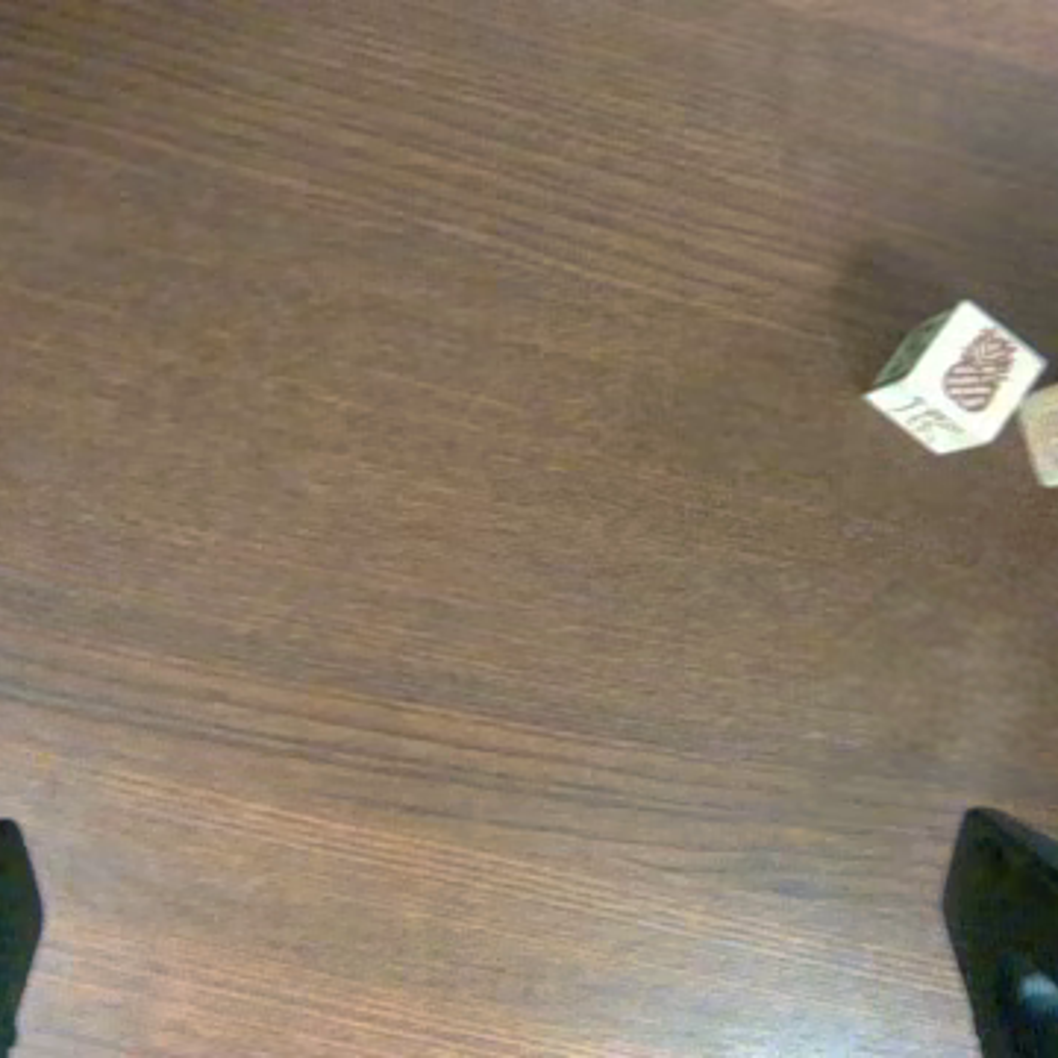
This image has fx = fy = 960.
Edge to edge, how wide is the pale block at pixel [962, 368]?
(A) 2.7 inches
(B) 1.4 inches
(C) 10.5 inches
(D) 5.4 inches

(B)

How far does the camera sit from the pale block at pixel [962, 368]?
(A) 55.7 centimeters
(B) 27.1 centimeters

(B)

